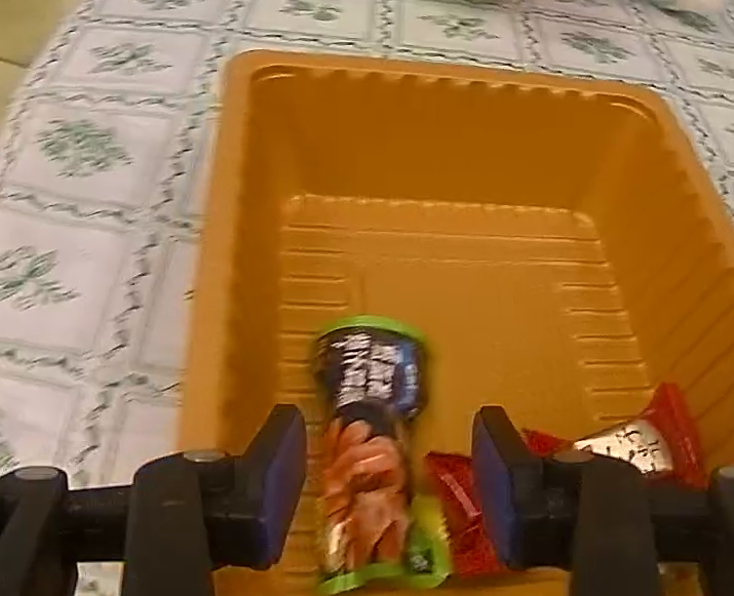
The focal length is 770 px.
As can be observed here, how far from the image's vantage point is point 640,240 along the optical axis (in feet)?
1.12

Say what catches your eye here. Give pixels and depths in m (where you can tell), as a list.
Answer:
- green-and-black snack packet (375, 461): 0.245 m
- orange plastic tray (249, 225)

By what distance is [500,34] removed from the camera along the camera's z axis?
495 millimetres

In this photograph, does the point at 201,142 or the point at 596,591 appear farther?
the point at 201,142

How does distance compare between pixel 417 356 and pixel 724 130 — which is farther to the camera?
pixel 724 130

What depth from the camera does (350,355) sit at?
0.949 ft

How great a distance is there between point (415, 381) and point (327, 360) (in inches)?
1.33

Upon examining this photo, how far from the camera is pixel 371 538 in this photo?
0.766 ft

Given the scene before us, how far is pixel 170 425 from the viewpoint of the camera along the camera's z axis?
279mm

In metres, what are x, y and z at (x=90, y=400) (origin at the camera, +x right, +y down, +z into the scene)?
(-0.106, 0.041, 0.281)

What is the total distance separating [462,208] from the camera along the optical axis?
37.6 centimetres

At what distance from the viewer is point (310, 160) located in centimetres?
35.9

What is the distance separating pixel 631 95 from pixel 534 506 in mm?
306

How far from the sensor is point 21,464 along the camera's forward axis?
25.8 centimetres

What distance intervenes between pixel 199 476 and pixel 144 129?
12.70 inches

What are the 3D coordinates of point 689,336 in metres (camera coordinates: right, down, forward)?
(0.133, 0.018, 0.298)

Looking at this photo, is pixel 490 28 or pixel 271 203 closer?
pixel 271 203

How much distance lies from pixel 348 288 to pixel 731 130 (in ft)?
0.95
